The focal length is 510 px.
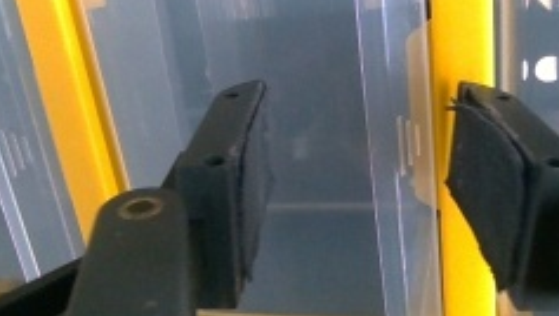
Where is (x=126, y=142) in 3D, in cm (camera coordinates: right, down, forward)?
(-3.9, -0.4, 13.4)

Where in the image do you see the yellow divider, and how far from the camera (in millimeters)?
(458, 5), 95 millimeters

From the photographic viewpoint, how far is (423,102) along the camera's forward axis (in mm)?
104

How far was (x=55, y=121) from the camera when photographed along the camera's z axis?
0.131 m

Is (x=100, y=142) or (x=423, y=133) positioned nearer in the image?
(x=423, y=133)

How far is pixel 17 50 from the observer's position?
125mm

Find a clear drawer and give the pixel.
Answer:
[392,97]

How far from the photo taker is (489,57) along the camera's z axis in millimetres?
98

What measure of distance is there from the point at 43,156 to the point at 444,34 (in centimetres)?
10.2

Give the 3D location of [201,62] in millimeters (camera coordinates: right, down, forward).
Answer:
(-18, -23, 123)

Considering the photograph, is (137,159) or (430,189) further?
(137,159)

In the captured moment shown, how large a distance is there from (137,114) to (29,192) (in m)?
0.036

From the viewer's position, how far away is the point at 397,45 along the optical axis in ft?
0.330

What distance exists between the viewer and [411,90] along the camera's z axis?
0.103 meters

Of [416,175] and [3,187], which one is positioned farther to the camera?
[3,187]

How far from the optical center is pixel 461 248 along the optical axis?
0.116 m

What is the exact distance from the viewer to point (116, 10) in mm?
122

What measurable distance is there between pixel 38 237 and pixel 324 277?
0.250 feet
